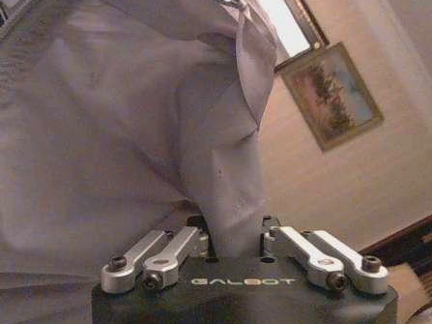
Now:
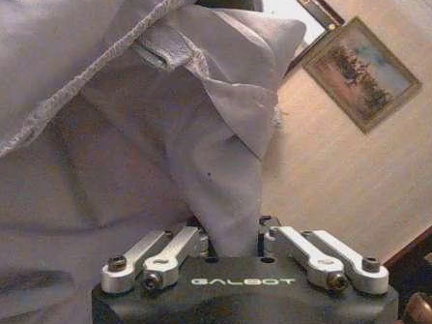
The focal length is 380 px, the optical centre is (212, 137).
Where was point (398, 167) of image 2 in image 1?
[345, 190]
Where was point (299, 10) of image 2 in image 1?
[291, 22]
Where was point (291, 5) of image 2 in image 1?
[285, 15]
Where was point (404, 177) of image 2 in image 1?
[348, 200]
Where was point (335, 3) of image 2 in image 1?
[325, 24]
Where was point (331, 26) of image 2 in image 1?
[316, 45]
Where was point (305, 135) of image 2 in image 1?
[268, 140]
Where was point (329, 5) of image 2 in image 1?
[318, 24]
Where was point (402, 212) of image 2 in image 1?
[338, 231]
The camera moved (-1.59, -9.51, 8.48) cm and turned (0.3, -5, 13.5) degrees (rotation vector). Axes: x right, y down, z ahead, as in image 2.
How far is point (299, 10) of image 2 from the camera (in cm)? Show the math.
In image 1: (291, 22)
Lens distortion: small
With the camera's turn undone = (291, 22) rotated by (-0.3, 5, -13.5) degrees = (296, 3)
Parallax in y = 3 − 10 = -7 px, too small to triangulate
Estimated depth ≈ 328.0 cm
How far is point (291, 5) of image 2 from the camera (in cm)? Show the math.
In image 1: (285, 15)
Lens distortion: small
With the camera's turn undone = (285, 15) rotated by (-0.3, 5, -13.5) degrees = (289, -3)
Parallax in y = -3 − 5 = -8 px, too small to triangulate
Estimated depth ≈ 333.4 cm
